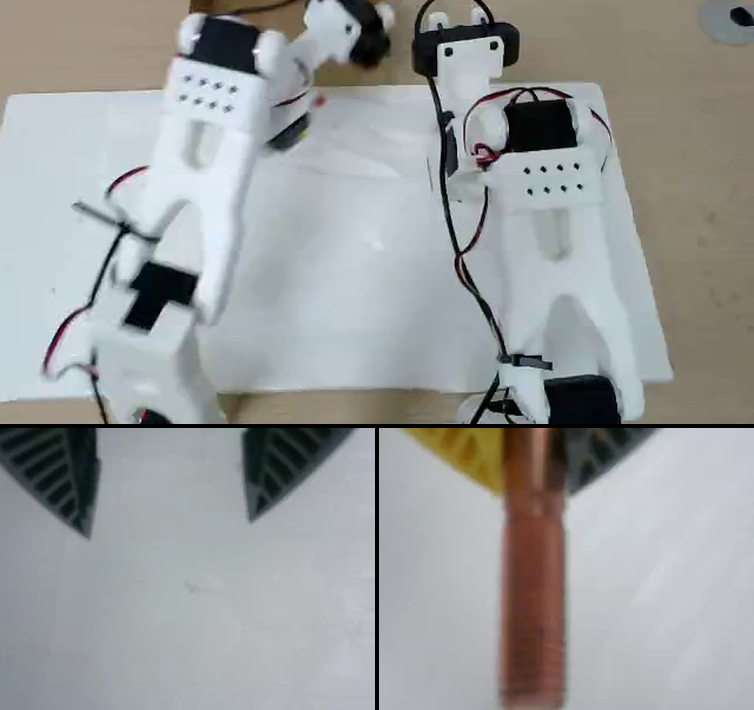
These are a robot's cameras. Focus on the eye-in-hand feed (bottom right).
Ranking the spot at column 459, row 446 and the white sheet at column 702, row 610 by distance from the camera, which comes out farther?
the white sheet at column 702, row 610
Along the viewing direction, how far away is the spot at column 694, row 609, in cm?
23.5 cm
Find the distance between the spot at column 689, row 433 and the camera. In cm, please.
21.0 cm
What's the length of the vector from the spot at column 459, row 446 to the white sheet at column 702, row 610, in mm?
199 mm
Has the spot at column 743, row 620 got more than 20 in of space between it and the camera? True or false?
false
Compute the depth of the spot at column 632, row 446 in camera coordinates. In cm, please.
7.8 cm
